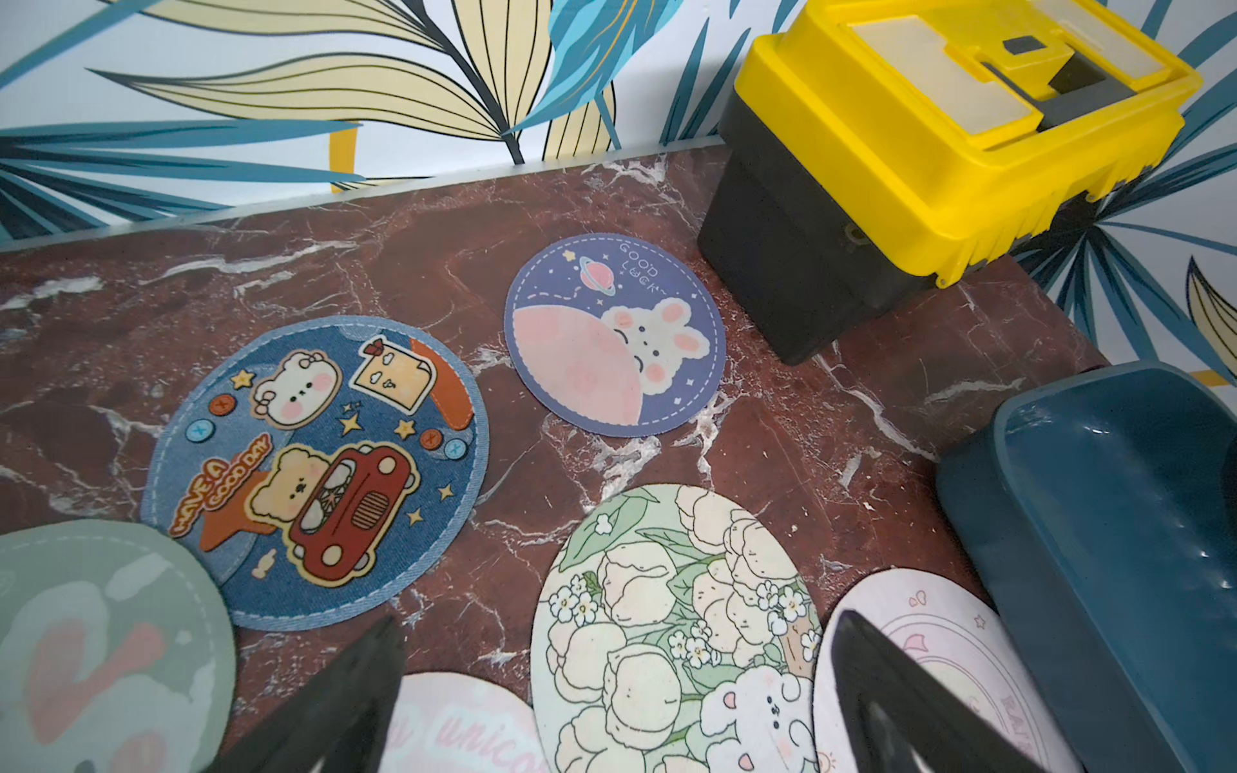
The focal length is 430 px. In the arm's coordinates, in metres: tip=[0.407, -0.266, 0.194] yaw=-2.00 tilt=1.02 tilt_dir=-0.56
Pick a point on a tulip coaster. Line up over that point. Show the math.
Tulip coaster: at (676, 623)
Where the gripper would land: (551, 646)
Offset right in the picture ≈ 0.073 m
Offset up in the picture ≈ 0.010 m
Picture right, in the arm's axes = (cos(yaw), sin(yaw)) = (cos(-2.00), sin(-2.00)) = (-0.416, -0.909)
Picture up, in the arm's axes = (-sin(yaw), cos(yaw)) = (0.909, -0.416)
Move = offset right × picture right + offset up × picture up = 0.073 × (-0.416, -0.909) + 0.010 × (0.909, -0.416) = (-0.021, -0.071) m
Target = tip + move = (0.407, -0.266) + (-0.021, -0.071) = (0.386, -0.337) m
Length of the move = √((-0.021)² + (-0.071)²) = 0.074 m
Lined up to begin with (within 0.02 m)? 0.074 ≥ 0.02, so no
